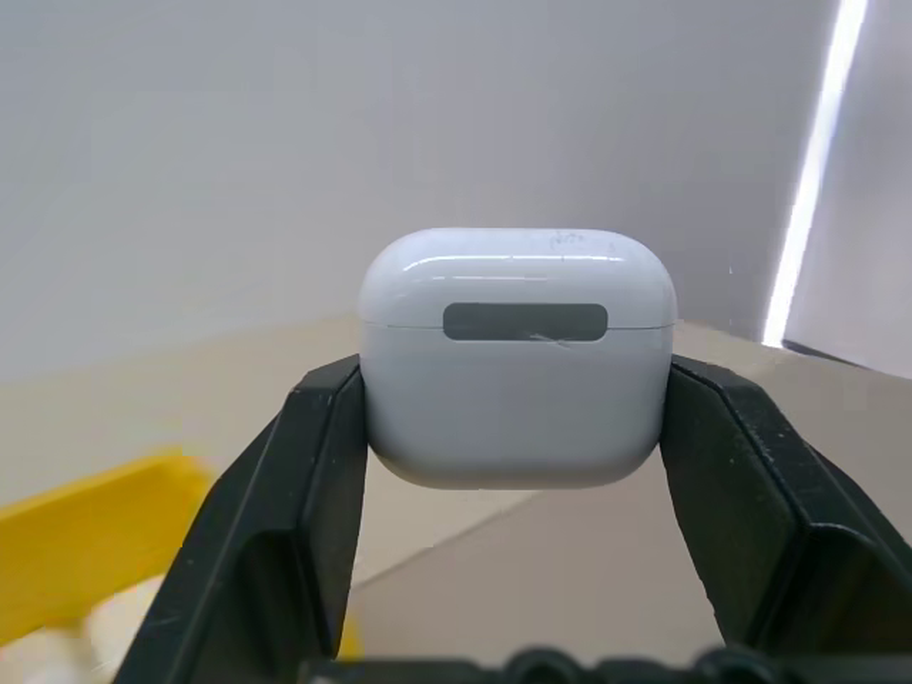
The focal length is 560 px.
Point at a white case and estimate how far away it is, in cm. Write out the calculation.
Position in the image: (505, 384)
Endpoints: (361, 358), (669, 358)
Apparent size = 669 − 361 = 308 px
Real size ≈ 4.7 cm
Distance = focal length × real size / apparent size = 560 × 4.7 / 308 = 8.5 cm
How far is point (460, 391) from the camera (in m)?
0.085
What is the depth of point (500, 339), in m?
0.083
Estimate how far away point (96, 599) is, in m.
0.246
